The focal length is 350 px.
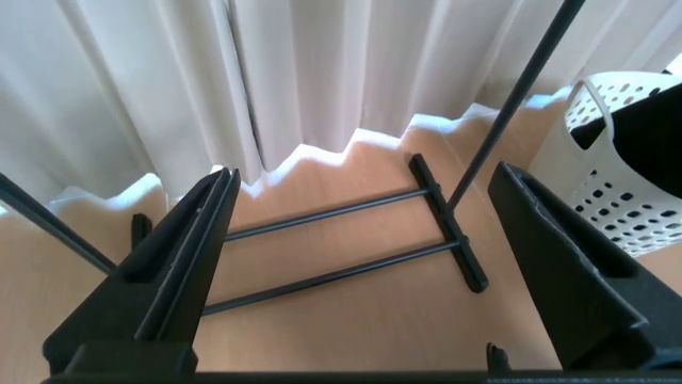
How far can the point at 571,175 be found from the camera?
76.3 cm

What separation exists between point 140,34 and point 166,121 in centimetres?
19.7

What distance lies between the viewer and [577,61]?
1102 millimetres

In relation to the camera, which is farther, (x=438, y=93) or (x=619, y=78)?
(x=438, y=93)

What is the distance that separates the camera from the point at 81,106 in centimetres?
73.1

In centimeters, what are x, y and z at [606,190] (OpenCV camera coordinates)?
(54.3, 0.3, 69.8)

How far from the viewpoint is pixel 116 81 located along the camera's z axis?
64.9 centimetres

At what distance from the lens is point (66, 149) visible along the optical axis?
776 mm

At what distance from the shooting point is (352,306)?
2.704 feet

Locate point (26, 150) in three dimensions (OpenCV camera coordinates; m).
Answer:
(-0.699, -0.085, 0.788)

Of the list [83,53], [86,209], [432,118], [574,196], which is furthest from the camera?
[432,118]

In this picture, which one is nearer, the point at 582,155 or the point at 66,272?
the point at 582,155

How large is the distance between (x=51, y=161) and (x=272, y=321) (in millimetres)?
640

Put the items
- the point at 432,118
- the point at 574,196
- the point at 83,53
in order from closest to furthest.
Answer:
the point at 83,53
the point at 574,196
the point at 432,118

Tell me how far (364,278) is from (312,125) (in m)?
0.438

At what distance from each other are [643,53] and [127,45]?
149.9 cm

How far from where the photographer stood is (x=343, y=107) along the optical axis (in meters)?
0.928

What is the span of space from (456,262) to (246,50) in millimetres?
695

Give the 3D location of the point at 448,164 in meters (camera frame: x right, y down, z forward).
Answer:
(0.341, -0.075, 1.075)

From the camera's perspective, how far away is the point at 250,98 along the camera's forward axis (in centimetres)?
77.4

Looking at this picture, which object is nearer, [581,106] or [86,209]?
[581,106]

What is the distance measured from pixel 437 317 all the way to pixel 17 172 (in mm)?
1041

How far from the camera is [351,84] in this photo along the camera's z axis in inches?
35.23
